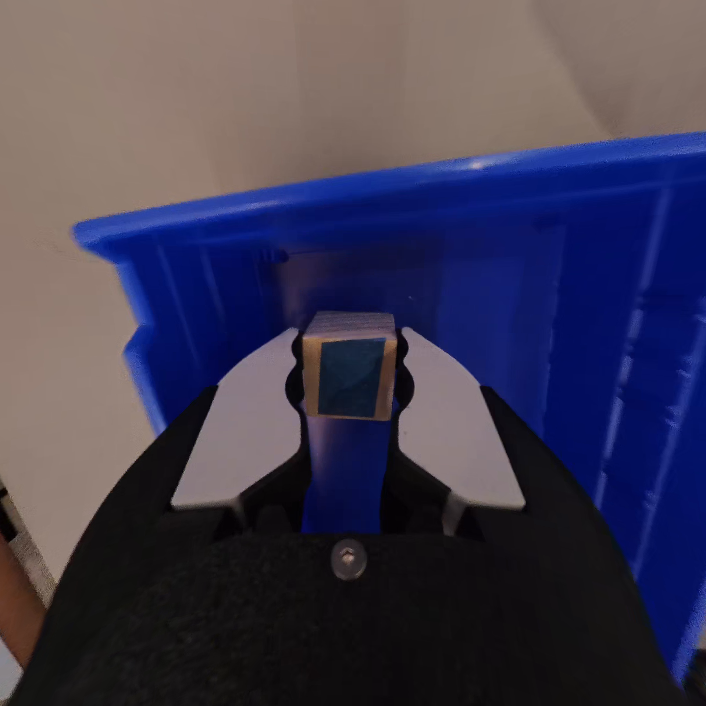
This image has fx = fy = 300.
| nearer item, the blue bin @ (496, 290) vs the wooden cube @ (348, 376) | The wooden cube |
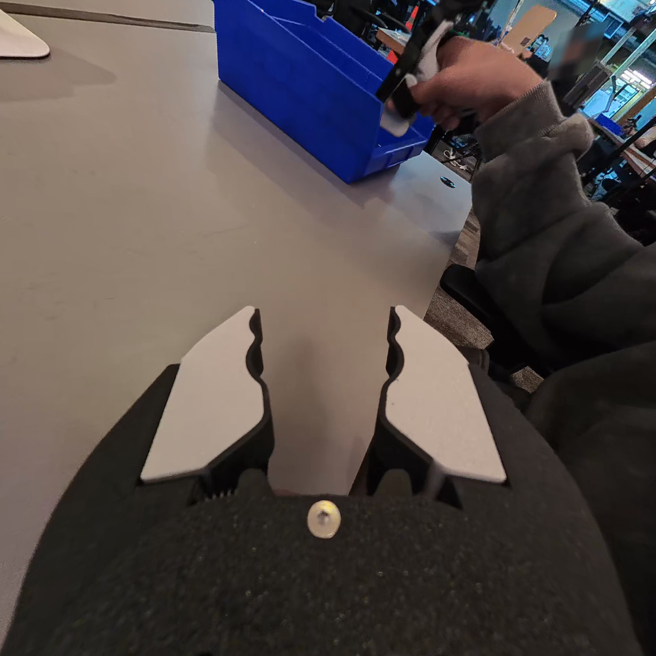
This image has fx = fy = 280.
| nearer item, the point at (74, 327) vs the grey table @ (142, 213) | The point at (74, 327) |
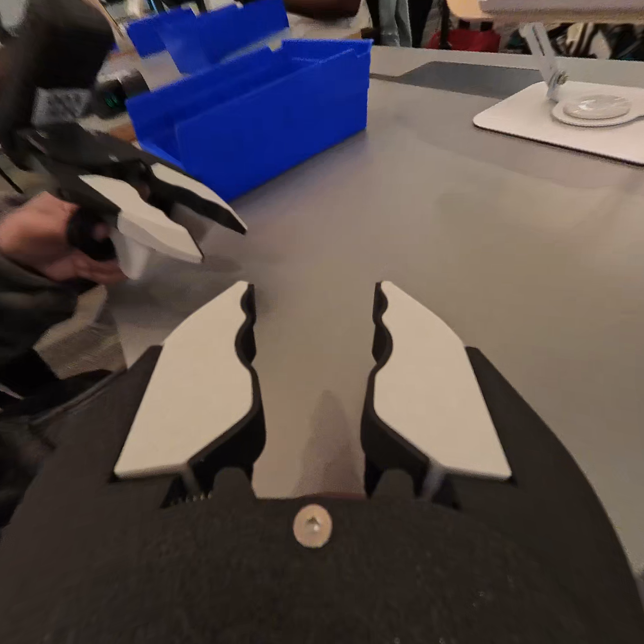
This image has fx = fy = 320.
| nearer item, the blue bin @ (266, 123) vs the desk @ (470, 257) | The desk |
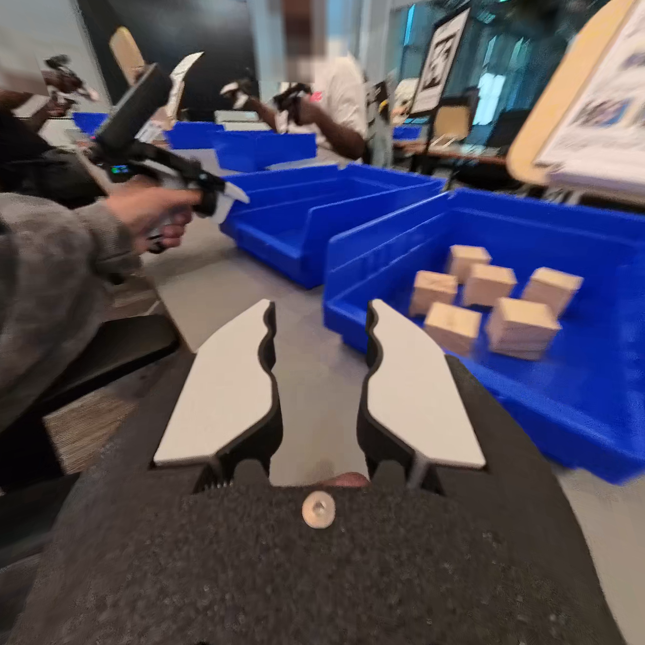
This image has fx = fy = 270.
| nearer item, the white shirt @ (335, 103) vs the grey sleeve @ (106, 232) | The grey sleeve |
